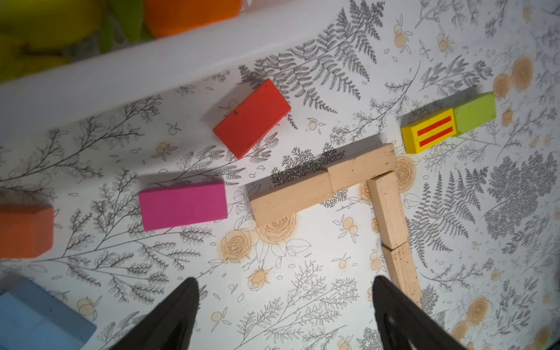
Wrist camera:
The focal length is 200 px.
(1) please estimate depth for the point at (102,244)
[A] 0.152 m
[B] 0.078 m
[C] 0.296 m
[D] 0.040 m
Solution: A
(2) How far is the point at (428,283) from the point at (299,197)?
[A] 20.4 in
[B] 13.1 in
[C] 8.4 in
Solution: C
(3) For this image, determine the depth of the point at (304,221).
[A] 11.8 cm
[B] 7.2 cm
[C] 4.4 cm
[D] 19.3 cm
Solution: D
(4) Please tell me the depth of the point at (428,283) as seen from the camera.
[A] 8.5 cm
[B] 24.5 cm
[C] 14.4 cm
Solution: B
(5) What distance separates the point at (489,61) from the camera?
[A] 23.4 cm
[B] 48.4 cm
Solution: A
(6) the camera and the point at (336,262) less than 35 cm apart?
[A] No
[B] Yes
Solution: B
